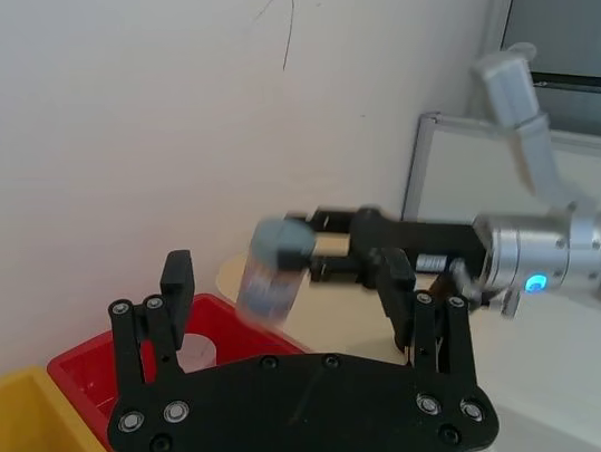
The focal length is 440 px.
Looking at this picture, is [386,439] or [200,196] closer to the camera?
[386,439]

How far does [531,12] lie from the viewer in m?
1.071

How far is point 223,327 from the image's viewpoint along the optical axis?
50.7 cm

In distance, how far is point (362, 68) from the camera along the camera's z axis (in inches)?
28.81

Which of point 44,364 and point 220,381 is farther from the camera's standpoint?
point 44,364

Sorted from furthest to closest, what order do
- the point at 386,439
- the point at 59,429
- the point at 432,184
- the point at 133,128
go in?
the point at 432,184
the point at 133,128
the point at 59,429
the point at 386,439

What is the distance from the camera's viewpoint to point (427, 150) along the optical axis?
36.57 inches

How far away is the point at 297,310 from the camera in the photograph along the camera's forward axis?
675mm

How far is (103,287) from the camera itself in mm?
460

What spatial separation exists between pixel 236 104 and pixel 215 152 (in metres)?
0.067

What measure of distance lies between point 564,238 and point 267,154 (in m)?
0.424

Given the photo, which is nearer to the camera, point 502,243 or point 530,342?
point 502,243

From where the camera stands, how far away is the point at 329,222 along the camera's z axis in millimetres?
311

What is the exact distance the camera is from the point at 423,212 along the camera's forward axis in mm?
964

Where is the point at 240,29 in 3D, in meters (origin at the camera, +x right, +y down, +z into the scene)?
(-0.071, -0.231, 0.511)

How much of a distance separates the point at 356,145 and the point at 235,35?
33.7 centimetres

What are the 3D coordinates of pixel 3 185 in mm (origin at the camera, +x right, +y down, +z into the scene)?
(-249, -34, 355)

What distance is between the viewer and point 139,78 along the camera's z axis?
42.8 cm

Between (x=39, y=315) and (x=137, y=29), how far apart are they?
28.9cm

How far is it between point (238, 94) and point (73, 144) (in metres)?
0.220

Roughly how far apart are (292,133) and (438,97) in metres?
0.499

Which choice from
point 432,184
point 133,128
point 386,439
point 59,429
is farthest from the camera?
point 432,184

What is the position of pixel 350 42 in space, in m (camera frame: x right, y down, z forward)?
(0.078, -0.286, 0.687)
